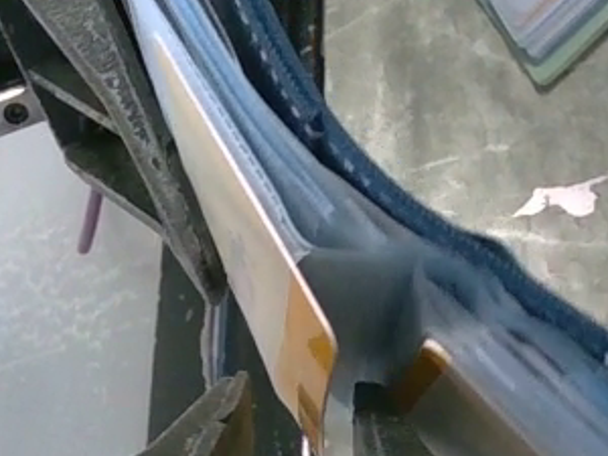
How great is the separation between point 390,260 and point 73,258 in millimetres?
506

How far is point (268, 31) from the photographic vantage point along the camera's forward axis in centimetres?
11.7

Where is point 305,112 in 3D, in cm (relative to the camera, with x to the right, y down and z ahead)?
(0.0, -1.5, 11.4)

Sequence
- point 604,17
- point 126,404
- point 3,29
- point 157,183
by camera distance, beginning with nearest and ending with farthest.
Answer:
point 157,183, point 3,29, point 604,17, point 126,404

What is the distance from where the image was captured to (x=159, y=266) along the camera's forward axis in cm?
50.3

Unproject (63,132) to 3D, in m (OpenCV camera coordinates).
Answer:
(-0.058, -0.023, 0.217)

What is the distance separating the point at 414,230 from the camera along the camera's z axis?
0.112m

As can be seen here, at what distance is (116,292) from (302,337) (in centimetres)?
42.4

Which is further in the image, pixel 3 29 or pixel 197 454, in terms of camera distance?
pixel 3 29

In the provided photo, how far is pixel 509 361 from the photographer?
0.343ft

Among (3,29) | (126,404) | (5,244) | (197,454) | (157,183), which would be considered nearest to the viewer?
(197,454)

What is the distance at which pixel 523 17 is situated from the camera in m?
0.345

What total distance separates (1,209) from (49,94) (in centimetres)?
54.7

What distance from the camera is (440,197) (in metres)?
0.363

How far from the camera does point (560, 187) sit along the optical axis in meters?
0.319

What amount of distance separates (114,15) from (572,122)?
20.6 cm

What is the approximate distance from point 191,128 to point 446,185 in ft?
0.780

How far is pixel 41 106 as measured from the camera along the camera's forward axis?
0.214 metres

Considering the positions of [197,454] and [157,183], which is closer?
[197,454]

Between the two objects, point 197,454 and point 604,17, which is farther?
point 604,17

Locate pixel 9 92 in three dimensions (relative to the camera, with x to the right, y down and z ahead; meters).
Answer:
(-0.073, -0.033, 0.223)

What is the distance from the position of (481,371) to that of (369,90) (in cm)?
32.8

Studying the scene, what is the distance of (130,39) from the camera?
0.557 feet
